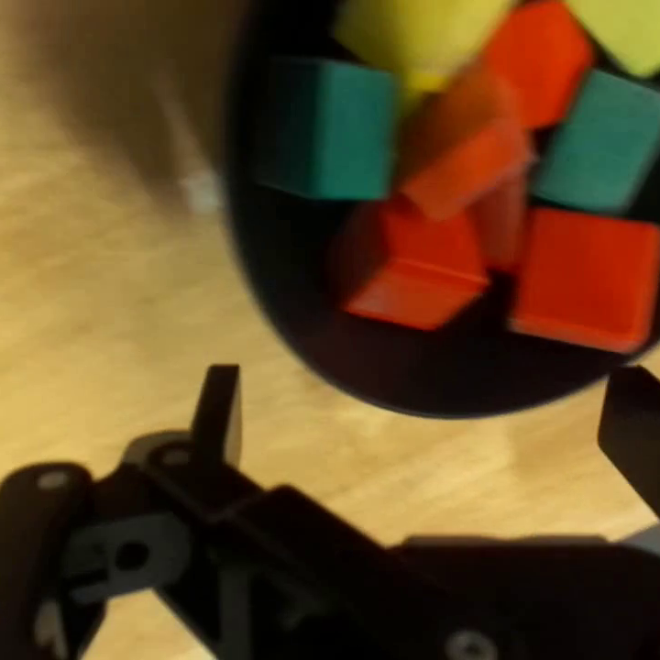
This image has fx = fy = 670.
**Distance between the pale yellow block at pixel (649,30) and the red block at pixel (588,282) please
Roughly is fine.**
72 millimetres.

**Is the red block at pixel (588,282)'s width under 91 millimetres?**
Yes.

**Checking: how far is the black bowl at pixel (470,369) from the small green cube-like block at pixel (609,140)? Roughly is fine.**
83 millimetres.

**From this photo, how wide is the small green cube-like block at pixel (609,140)? Roughly is fine.**
30 millimetres.

